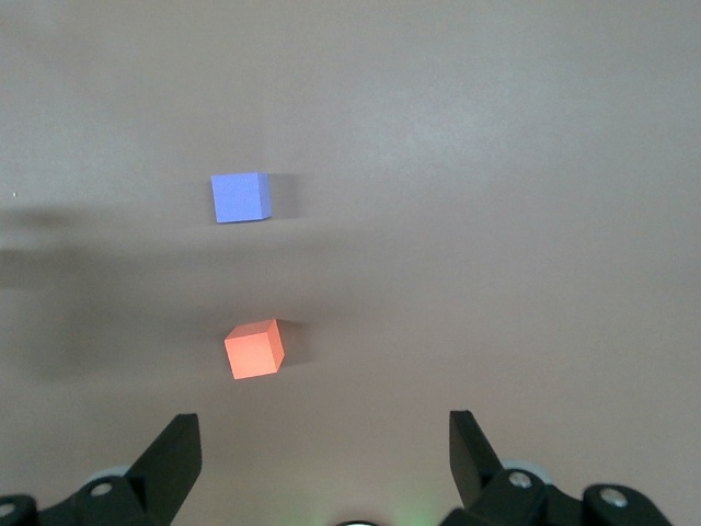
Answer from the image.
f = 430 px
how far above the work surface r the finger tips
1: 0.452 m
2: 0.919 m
1: 0.452 m
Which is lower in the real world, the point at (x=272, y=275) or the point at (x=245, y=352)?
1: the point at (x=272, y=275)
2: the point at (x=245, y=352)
1: the point at (x=272, y=275)
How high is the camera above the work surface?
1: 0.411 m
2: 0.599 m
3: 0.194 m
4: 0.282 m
2: 0.599 m
